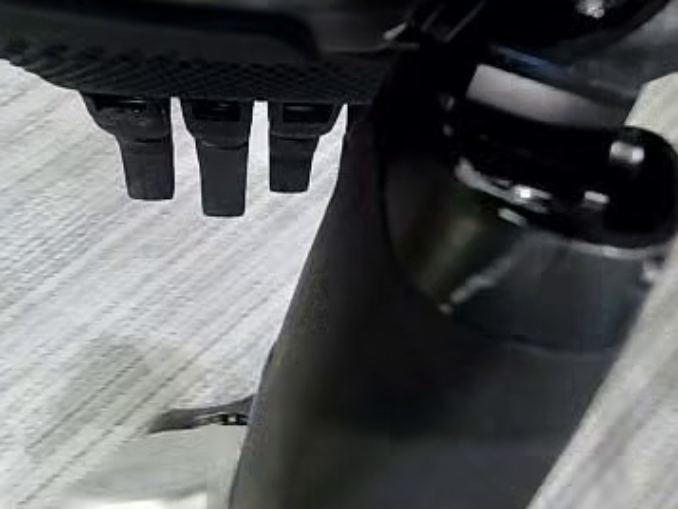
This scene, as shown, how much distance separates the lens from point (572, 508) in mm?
692

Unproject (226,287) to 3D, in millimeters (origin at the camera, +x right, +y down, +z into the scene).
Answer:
(-120, 35, 611)

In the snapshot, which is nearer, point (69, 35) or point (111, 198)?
point (69, 35)

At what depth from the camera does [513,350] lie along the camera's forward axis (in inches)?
2.59

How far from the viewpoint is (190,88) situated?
81mm

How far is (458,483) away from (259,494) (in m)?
0.038

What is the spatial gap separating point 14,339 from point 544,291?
603 millimetres

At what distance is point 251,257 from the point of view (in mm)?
621

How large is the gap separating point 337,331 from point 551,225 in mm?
31

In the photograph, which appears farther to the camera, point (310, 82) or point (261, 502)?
point (261, 502)

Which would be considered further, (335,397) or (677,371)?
(677,371)

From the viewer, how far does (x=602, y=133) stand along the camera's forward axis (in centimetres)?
6.8

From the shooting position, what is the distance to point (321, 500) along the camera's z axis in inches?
3.41

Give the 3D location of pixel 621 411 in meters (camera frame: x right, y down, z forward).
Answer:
(0.329, 0.181, 0.723)

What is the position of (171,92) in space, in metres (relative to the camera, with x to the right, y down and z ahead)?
(-0.025, -0.024, 0.082)

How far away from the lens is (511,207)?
63 millimetres

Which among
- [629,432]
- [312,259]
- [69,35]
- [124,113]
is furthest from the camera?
[629,432]

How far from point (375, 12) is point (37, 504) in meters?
0.618

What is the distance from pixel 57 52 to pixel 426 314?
5.5 cm

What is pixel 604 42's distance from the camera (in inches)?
2.45

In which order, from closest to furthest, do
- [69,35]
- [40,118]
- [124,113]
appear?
[69,35], [124,113], [40,118]

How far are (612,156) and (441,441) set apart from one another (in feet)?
0.127

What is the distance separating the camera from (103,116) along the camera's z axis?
112 millimetres
